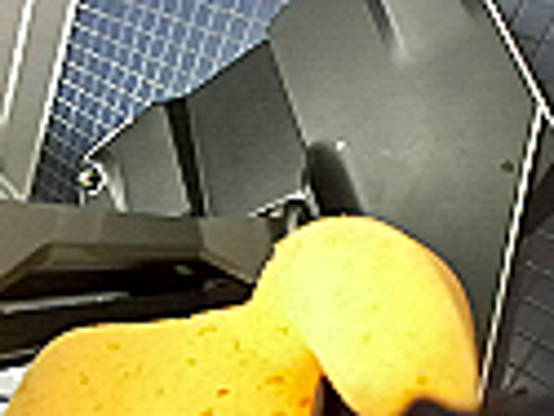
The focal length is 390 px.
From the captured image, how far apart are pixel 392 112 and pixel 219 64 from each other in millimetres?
574

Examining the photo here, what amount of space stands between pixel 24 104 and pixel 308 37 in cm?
99.6

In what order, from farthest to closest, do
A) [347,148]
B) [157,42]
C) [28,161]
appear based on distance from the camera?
[28,161], [157,42], [347,148]

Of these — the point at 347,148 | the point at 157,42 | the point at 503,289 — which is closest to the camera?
the point at 503,289

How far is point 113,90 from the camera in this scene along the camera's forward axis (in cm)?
104.6

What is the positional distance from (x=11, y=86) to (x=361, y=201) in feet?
3.570

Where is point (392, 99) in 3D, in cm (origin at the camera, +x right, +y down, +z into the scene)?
(12.1, -11.3, 39.8)

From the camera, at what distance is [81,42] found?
1.091 meters

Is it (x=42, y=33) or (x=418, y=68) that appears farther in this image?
(x=42, y=33)

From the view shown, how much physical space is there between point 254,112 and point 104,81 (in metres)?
0.709

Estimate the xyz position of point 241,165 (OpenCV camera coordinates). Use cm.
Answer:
(-4.8, -5.8, 53.4)

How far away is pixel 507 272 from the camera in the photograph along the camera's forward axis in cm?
33.2

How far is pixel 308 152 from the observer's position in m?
0.445

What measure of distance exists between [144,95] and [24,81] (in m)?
0.372

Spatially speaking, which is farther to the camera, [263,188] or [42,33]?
[42,33]

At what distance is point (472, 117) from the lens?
0.357 metres

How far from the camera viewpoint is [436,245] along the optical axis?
1.196 feet

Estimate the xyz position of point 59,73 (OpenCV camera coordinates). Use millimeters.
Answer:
(-620, -388, 1146)

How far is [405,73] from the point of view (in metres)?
0.392

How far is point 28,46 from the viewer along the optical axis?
1.060 meters

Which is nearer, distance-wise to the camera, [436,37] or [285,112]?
[436,37]

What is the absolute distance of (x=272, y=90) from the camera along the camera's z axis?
1.717ft

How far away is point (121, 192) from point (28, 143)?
0.753m
